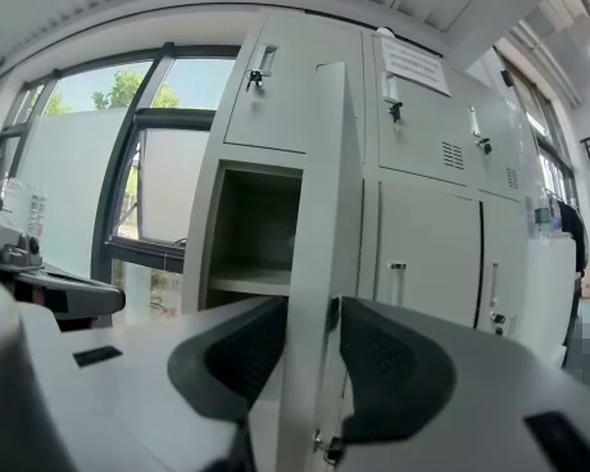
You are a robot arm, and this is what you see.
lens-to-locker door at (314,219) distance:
4 inches
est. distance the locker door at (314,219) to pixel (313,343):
3 inches
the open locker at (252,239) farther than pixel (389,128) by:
13 inches
